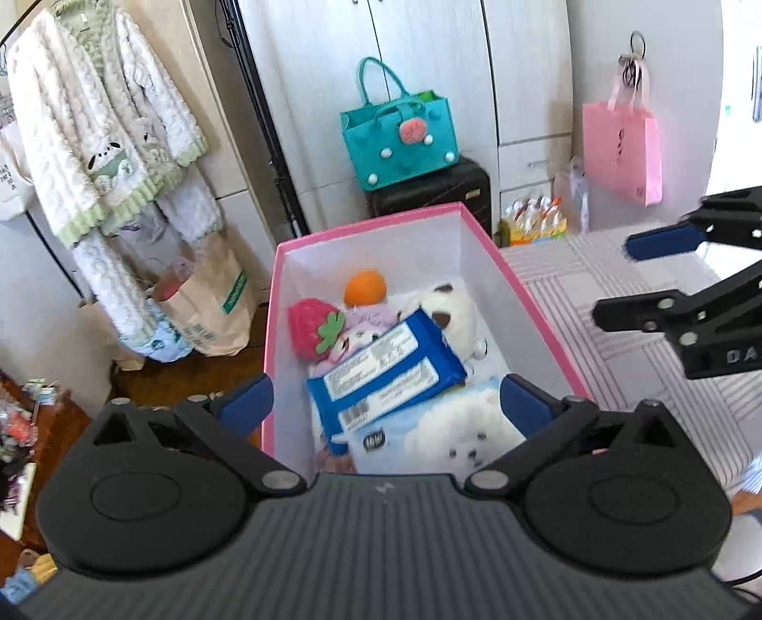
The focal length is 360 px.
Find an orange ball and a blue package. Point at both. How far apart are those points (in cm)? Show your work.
Orange ball: pixel (366, 289), depth ≈ 39.2 cm
Blue package: pixel (411, 365), depth ≈ 29.4 cm
Difference in the image plane ≈ 7.7 cm
Depth difference = 39.2 − 29.4 = 9.8 cm
Straight-line distance = √(difference in the image plane² + depth difference²) = √(7.7² + 9.8²) = 12.5 cm
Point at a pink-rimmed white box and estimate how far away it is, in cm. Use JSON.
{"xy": [422, 248], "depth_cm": 39.8}
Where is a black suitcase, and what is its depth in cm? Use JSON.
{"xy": [464, 181], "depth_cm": 96.1}
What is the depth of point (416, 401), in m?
0.273
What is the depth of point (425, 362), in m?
0.288
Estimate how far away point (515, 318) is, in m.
0.286
